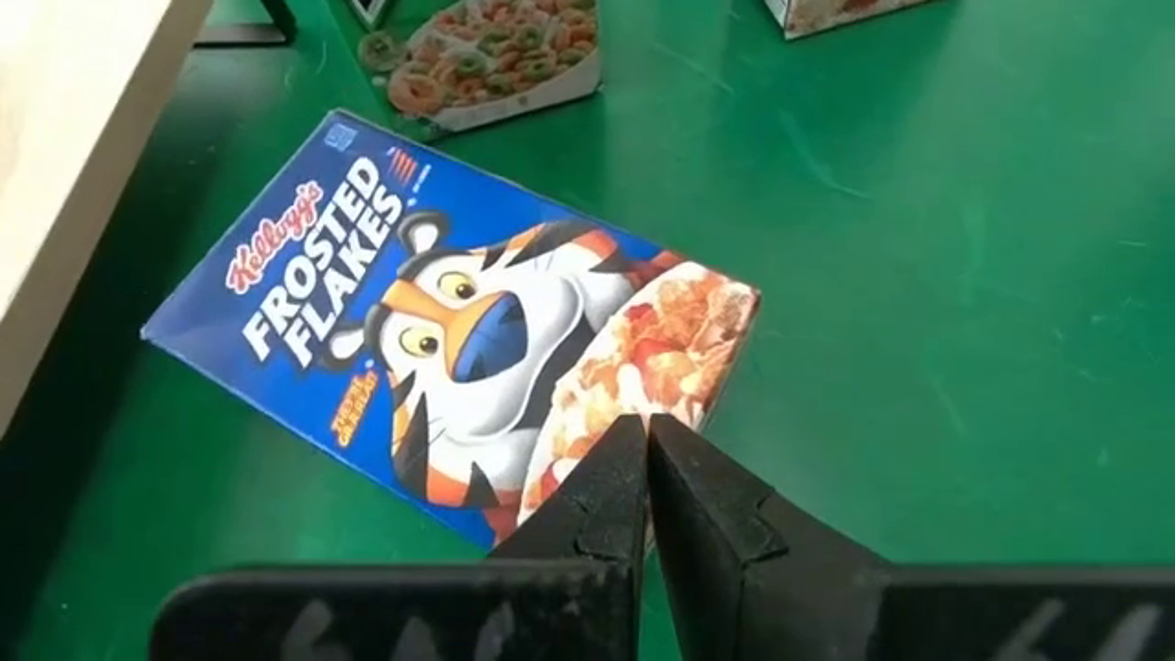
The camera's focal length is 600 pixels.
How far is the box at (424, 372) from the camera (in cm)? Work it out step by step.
Actual span ≈ 6.8 cm
Edge pixels: (365, 473), (531, 194)
Apparent span = sqrt((531 - 365)^2 + (473 - 194)^2) = 325 px
Depth = focal length * actual span / apparent span = 600 * 6.8 / 325 = 12.6 cm
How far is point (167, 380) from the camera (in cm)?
17.1
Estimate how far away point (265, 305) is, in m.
0.128
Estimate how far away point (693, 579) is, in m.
0.075
